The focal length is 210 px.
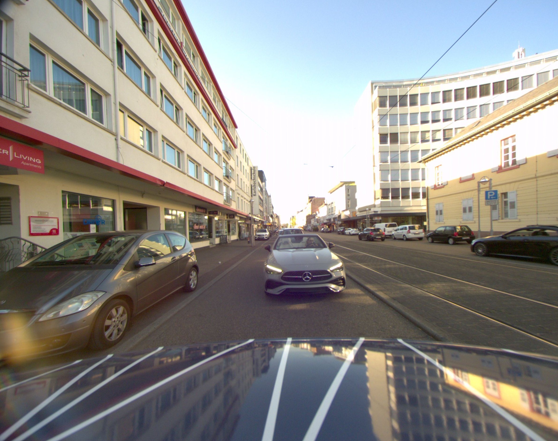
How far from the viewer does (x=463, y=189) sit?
19.0m

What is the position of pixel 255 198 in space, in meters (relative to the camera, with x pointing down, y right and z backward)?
(-4.33, -4.60, -44.52)

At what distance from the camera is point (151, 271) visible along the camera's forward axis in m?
3.80

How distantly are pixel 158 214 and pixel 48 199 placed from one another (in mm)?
5273

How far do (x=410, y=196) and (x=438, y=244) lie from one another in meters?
22.6

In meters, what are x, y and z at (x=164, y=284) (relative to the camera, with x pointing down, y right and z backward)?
(1.27, -2.23, -4.27)

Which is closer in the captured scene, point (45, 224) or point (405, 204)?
point (45, 224)

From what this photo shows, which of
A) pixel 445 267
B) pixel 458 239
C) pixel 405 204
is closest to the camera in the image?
pixel 445 267

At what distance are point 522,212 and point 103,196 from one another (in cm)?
2403

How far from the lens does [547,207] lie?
498 inches

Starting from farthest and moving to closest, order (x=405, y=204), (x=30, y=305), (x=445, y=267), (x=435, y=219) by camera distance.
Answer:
(x=405, y=204) → (x=435, y=219) → (x=445, y=267) → (x=30, y=305)

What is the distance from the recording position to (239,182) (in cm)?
3244

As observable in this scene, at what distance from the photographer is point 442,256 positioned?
9.97 metres

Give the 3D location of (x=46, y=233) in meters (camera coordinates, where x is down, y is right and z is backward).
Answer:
(0.37, -6.29, -6.17)

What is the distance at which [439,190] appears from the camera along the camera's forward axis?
870 inches

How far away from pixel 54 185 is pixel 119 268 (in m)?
5.30

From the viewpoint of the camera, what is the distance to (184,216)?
14534 mm

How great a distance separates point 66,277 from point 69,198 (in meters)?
5.32

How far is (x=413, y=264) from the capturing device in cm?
829

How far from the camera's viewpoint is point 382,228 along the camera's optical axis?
26.4 meters

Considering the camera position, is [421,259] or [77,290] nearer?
[77,290]

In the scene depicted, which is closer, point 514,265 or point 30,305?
point 30,305

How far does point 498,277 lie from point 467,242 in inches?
461
